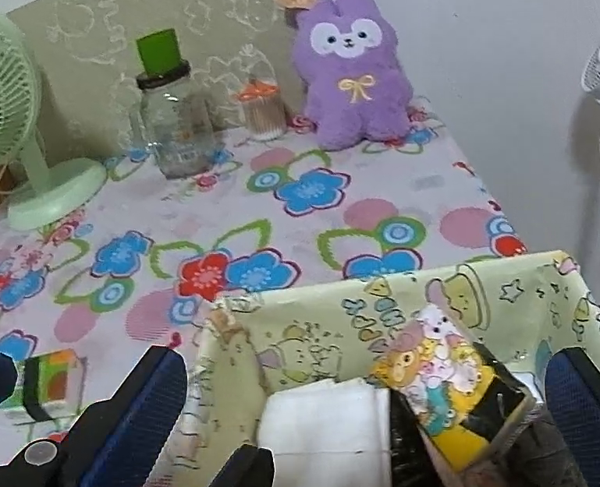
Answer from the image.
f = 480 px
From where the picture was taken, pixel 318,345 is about 0.263 m away.
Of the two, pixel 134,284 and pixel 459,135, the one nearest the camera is pixel 134,284.
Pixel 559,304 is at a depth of 0.224 m.
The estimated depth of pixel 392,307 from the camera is 0.247 m.
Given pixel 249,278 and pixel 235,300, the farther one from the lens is pixel 249,278.
